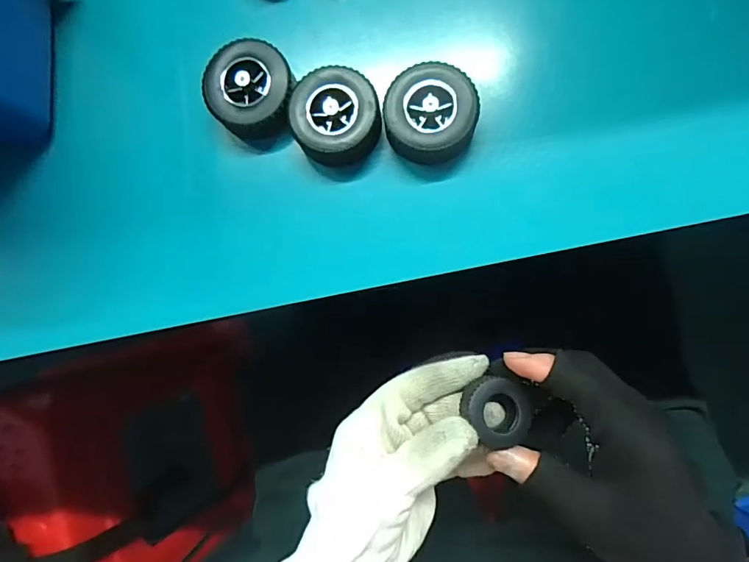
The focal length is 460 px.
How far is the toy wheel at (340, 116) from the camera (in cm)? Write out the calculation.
Edges: (334, 66), (334, 167)
Physical size ≈ 4.3 cm
Apparent size = 167 − 66 = 101 px
Depth = focal length × physical size ÷ apparent size = 460 × 4.3 ÷ 101 = 19.6 cm
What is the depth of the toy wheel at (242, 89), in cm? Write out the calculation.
Edges: (247, 38), (247, 140)
Physical size ≈ 4.4 cm
Apparent size = 140 − 38 = 102 px
Depth = focal length × physical size ÷ apparent size = 460 × 4.4 ÷ 102 = 19.8 cm
